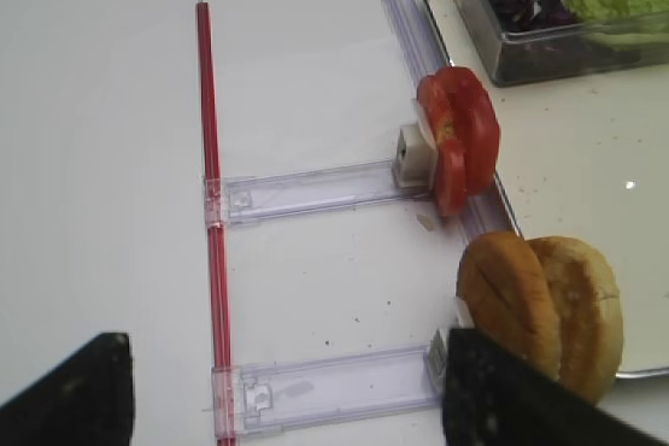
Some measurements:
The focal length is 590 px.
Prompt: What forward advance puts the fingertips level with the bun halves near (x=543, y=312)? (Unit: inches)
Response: 4.7 inches

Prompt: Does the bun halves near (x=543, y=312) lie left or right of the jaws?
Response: right

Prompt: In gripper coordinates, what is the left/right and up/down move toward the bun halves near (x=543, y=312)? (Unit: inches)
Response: 4.3 inches right, 2.1 inches down

